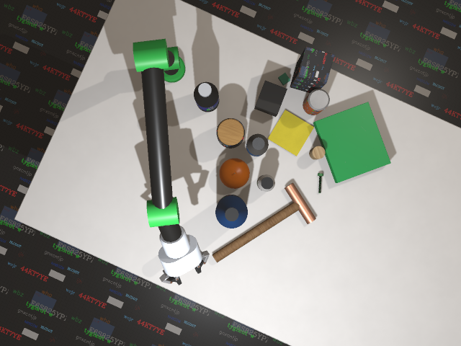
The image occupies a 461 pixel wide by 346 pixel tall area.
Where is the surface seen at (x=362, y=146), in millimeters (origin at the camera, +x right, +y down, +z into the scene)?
(335, -67, 1848)

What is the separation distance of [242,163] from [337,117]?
0.268 m

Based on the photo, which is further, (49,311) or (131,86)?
(49,311)

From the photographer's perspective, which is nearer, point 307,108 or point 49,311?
point 307,108

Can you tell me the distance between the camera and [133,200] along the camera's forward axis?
1.890 metres

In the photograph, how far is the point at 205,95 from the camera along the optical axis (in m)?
1.662

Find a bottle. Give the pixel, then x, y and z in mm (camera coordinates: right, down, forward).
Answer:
(207, 96), at (-54, -176, 1687)

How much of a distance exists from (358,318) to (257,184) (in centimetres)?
43.8

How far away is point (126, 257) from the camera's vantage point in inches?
74.34

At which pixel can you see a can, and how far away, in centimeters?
(316,101), 175.9 centimeters

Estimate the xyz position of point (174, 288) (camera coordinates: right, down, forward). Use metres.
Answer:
(-0.145, 0.299, 1.888)

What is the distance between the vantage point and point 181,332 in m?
2.665

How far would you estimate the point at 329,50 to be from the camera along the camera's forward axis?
2677 millimetres

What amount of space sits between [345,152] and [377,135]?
0.301 feet

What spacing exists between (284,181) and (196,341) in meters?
1.010

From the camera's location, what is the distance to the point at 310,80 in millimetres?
1693

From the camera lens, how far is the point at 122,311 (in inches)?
104.93

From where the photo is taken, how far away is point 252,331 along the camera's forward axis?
2.666 m

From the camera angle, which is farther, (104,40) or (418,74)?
(418,74)
